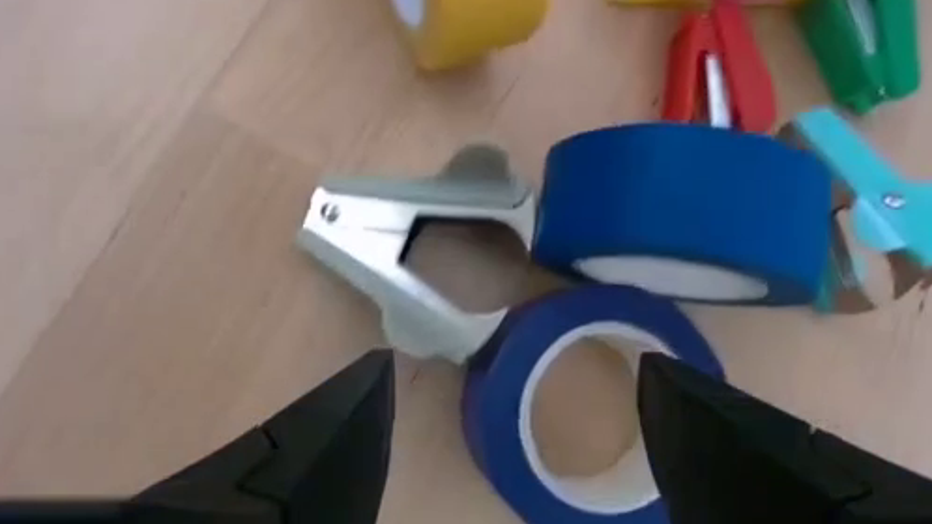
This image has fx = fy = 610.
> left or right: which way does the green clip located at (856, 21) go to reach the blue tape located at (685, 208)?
left
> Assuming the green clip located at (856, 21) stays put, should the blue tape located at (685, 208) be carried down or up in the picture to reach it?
up
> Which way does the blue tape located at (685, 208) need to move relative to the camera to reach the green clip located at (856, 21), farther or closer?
farther
